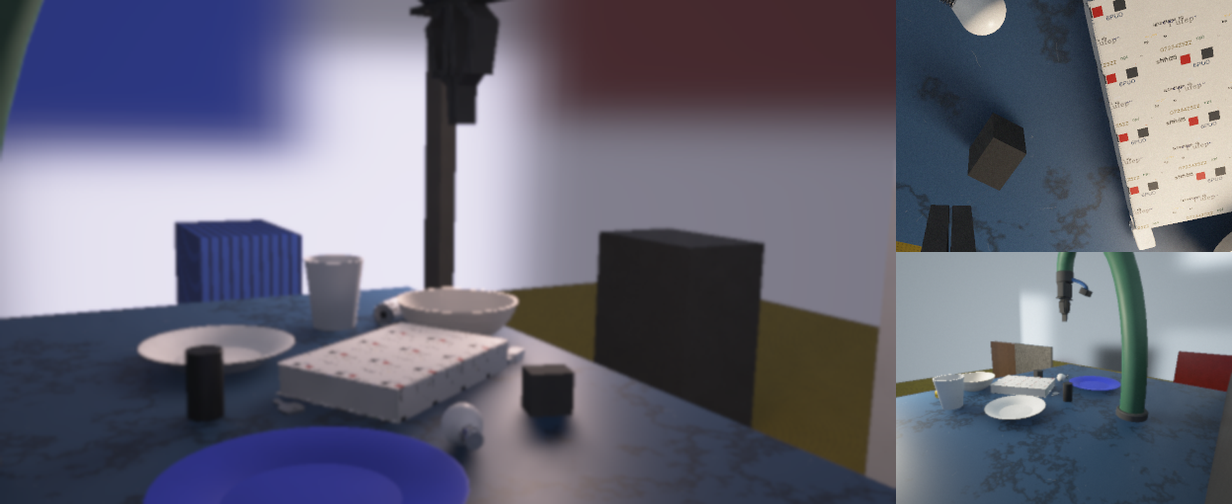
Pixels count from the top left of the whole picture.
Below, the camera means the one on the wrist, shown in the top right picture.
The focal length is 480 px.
Question: I'd like the distance from the camera to the bulb at [974, 7].
Answer: 33.9 centimeters

Question: What distance is the plug at [1142, 236] from the camera at?
Answer: 49.6 centimeters

Question: Is the gap between the camera and the book at [1211, 79] smaller than 90 centimeters?
Answer: Yes

